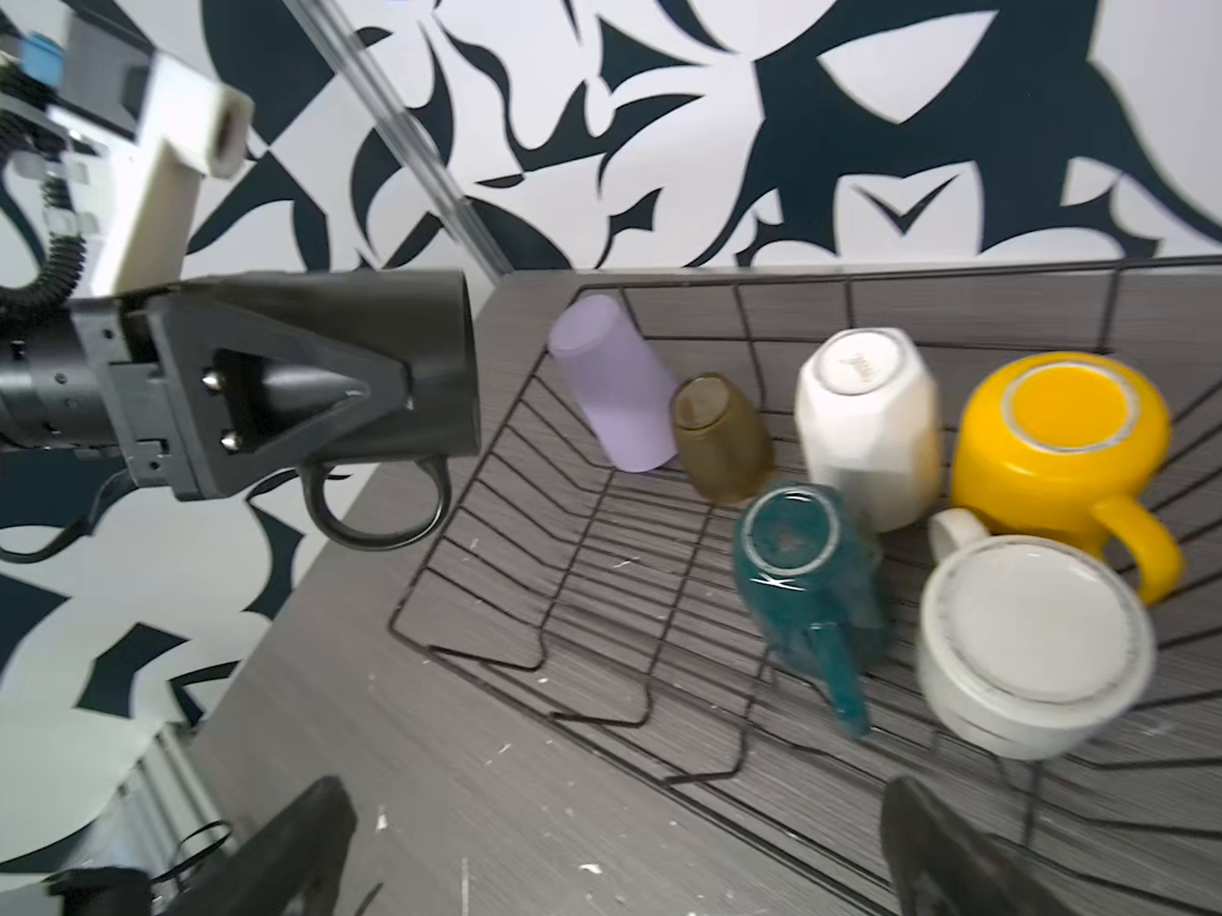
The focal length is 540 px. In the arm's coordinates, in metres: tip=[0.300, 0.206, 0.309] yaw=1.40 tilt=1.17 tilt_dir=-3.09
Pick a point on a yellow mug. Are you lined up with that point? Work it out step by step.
Yellow mug: at (1066, 423)
Where the gripper would land if it went straight down: (847, 888)
Gap right in the picture ≈ 0.156 m
Gap up in the picture ≈ 0.161 m
Picture right, in the arm's axes = (cos(yaw), sin(yaw)) = (cos(1.40), sin(1.40)) = (0.170, 0.985)
Picture up, in the arm's axes = (-sin(yaw), cos(yaw)) = (-0.985, 0.170)
Move = gap right * picture right + gap up * picture up = 0.156 * (0.170, 0.985) + 0.161 * (-0.985, 0.170) = (-0.132, 0.181) m
New position = tip + move = (0.300, 0.206) + (-0.132, 0.181) = (0.168, 0.387) m
Distance to move = sqrt((-0.132)^2 + 0.181^2) = 0.224 m
Lined up (within 0.02 m)? 0.224 >= 0.02, so no
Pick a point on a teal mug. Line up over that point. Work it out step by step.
Teal mug: at (807, 562)
Where the gripper would land if it went straight down: (847, 888)
Gap right in the picture ≈ 0.029 m (measured in the arm's xy plane; from this camera angle, the point appears left of the landing spot)
Gap up in the picture ≈ 0.117 m
Picture right, in the arm's axes = (cos(yaw), sin(yaw)) = (cos(1.40), sin(1.40)) = (0.170, 0.985)
Picture up, in the arm's axes = (-sin(yaw), cos(yaw)) = (-0.985, 0.170)
Move = gap right * picture right + gap up * picture up = 0.029 * (0.170, 0.985) + 0.117 * (-0.985, 0.170) = (-0.110, 0.048) m
New position = tip + move = (0.300, 0.206) + (-0.110, 0.048) = (0.190, 0.254) m
Distance to move = sqrt((-0.110)^2 + 0.048^2) = 0.120 m
Lined up before the move (within 0.02 m)? 0.120 >= 0.02, so no
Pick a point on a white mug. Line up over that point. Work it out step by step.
White mug: at (1034, 639)
Where the gripper would land if it went straight down: (847, 888)
Gap right in the picture ≈ 0.112 m
Gap up in the picture ≈ 0.077 m
Picture right, in the arm's axes = (cos(yaw), sin(yaw)) = (cos(1.40), sin(1.40)) = (0.170, 0.985)
Picture up, in the arm's axes = (-sin(yaw), cos(yaw)) = (-0.985, 0.170)
Move = gap right * picture right + gap up * picture up = 0.112 * (0.170, 0.985) + 0.077 * (-0.985, 0.170) = (-0.057, 0.123) m
New position = tip + move = (0.300, 0.206) + (-0.057, 0.123) = (0.243, 0.329) m
Distance to move = sqrt((-0.057)^2 + 0.123^2) = 0.136 m
Lined up before the move (within 0.02 m)? 0.136 >= 0.02, so no
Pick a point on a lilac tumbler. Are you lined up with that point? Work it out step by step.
Lilac tumbler: at (623, 387)
Where the gripper would land if it went straight down: (847, 888)
Gap right in the picture ≈ -0.077 m
Gap up in the picture ≈ 0.302 m
Picture right, in the arm's axes = (cos(yaw), sin(yaw)) = (cos(1.40), sin(1.40)) = (0.170, 0.985)
Picture up, in the arm's axes = (-sin(yaw), cos(yaw)) = (-0.985, 0.170)
Move = gap right * picture right + gap up * picture up = -0.077 * (0.170, 0.985) + 0.302 * (-0.985, 0.170) = (-0.311, -0.025) m
New position = tip + move = (0.300, 0.206) + (-0.311, -0.025) = (-0.011, 0.181) m
Distance to move = sqrt((-0.311)^2 + (-0.025)^2) = 0.312 m
Lined up (within 0.02 m)? 0.312 >= 0.02, so no
